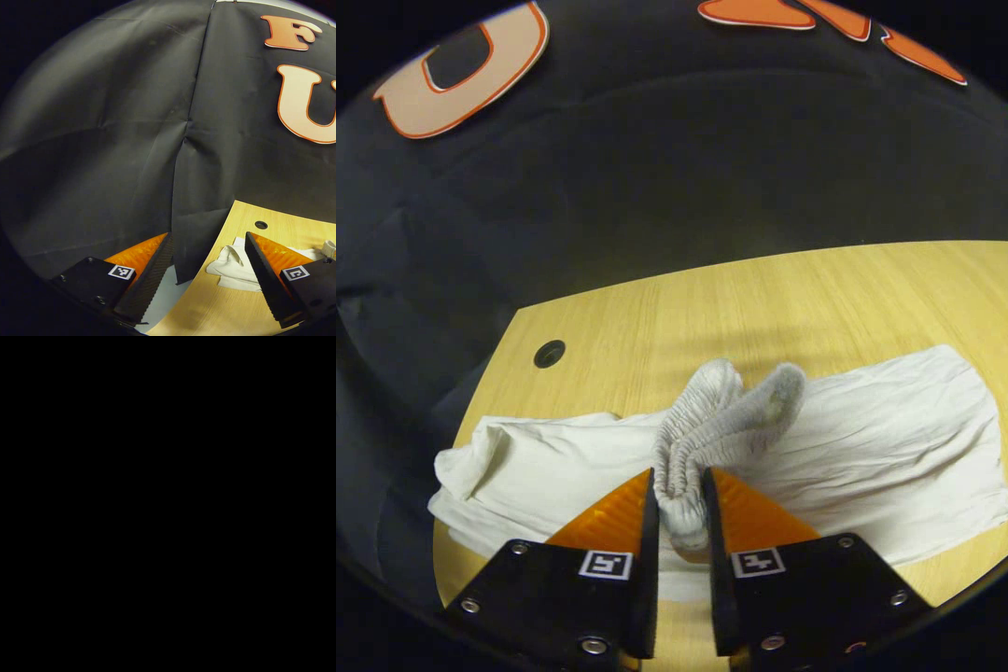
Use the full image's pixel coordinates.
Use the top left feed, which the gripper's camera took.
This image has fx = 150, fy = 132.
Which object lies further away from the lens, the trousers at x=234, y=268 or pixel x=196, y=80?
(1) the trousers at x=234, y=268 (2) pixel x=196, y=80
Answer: (2) pixel x=196, y=80
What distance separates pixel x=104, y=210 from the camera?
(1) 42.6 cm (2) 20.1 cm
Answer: (1) 42.6 cm
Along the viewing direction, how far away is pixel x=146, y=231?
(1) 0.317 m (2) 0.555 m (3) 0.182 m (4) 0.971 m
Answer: (2) 0.555 m
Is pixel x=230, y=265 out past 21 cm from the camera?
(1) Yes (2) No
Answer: (1) Yes
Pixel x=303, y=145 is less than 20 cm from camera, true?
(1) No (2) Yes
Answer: (1) No
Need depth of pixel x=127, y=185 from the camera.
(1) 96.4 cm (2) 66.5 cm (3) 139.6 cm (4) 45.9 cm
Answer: (4) 45.9 cm
